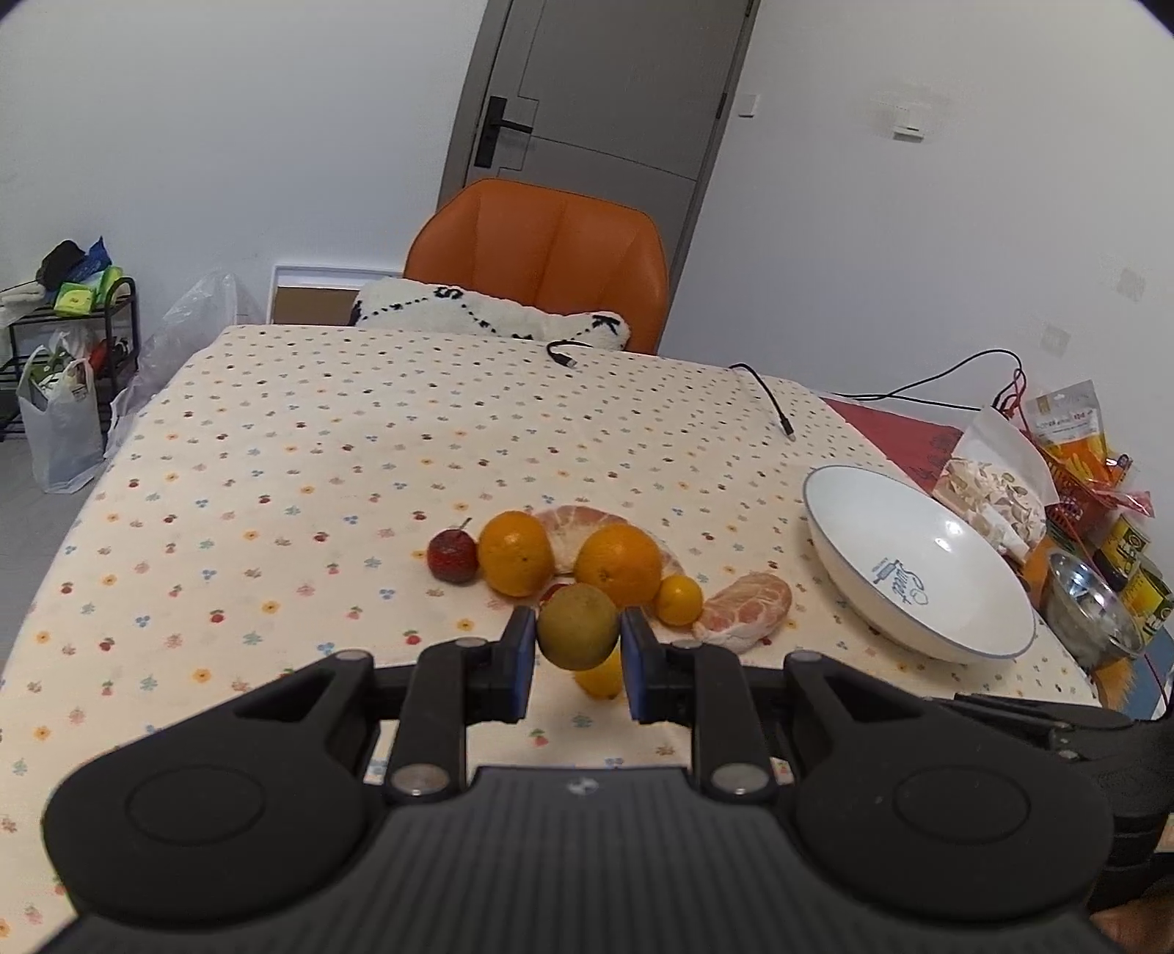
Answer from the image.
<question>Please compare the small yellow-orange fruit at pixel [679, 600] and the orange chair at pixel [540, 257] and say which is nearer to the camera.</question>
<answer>The small yellow-orange fruit</answer>
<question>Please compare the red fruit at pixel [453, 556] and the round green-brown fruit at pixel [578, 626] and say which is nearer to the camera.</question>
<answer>The round green-brown fruit</answer>
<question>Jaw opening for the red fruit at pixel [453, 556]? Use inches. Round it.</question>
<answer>1 in</answer>
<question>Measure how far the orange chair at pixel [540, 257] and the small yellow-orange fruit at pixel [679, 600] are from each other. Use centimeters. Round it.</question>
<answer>86 cm</answer>
